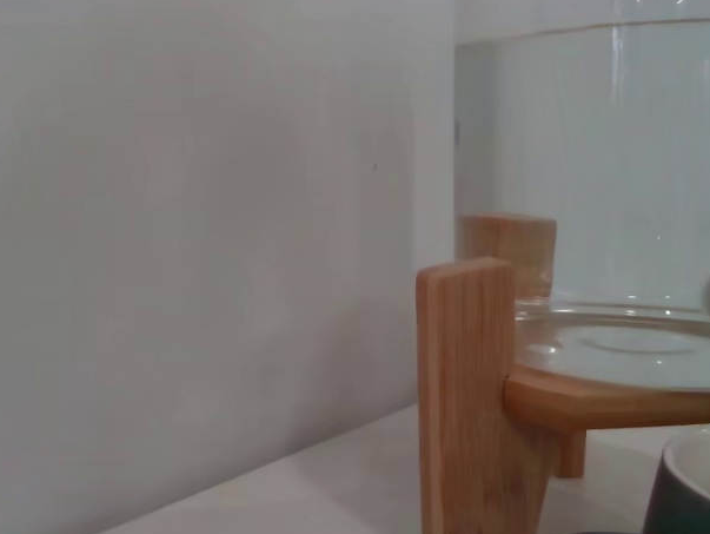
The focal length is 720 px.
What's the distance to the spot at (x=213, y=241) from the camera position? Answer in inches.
14.7 in
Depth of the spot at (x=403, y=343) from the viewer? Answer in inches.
19.0 in
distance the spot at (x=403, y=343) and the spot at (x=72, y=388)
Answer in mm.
220 mm
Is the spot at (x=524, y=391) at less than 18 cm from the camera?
no
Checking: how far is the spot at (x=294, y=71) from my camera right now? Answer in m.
0.385 m
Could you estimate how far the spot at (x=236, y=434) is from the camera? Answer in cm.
40.7 cm
